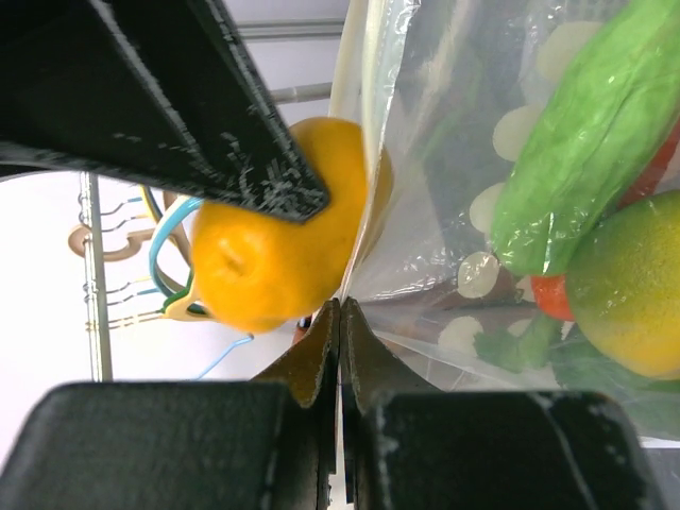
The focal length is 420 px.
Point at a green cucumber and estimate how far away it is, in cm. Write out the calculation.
Location: (612, 111)
Opposite edges: (546, 108), (645, 164)
Size in the image = √((645 − 546)² + (164 − 108)²) = 114 px
Physical size ≈ 4.3 cm
Distance from the camera = focal length × physical size ÷ size in the image = 420 × 4.3 ÷ 114 = 15.8 cm
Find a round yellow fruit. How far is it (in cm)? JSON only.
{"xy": [266, 270], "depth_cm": 13.2}
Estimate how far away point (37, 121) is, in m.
0.096
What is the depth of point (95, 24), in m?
0.096
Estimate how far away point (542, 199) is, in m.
0.164
